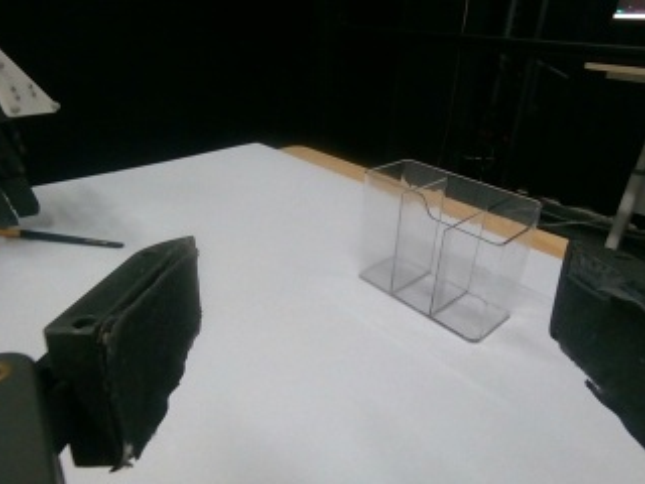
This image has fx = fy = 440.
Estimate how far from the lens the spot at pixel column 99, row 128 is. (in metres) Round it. 1.00 m.
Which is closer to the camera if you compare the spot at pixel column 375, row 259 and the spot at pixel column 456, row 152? The spot at pixel column 375, row 259.
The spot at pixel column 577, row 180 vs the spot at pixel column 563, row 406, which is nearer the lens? The spot at pixel column 563, row 406.
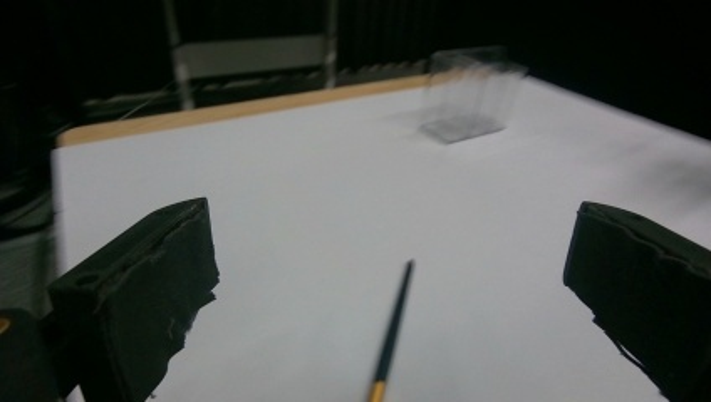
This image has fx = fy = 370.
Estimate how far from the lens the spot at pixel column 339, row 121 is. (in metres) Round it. 0.51 m.
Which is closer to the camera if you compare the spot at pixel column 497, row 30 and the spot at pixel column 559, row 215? The spot at pixel column 559, row 215.
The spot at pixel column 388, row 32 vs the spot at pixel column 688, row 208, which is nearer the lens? The spot at pixel column 688, row 208.
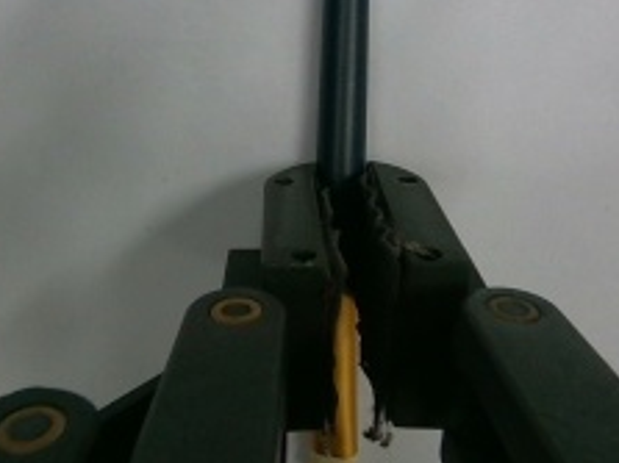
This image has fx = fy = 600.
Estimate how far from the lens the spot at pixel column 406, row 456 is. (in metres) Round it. 0.12 m.
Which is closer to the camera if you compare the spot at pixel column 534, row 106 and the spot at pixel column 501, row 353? The spot at pixel column 501, row 353.
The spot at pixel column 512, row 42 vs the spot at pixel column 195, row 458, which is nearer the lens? The spot at pixel column 195, row 458.
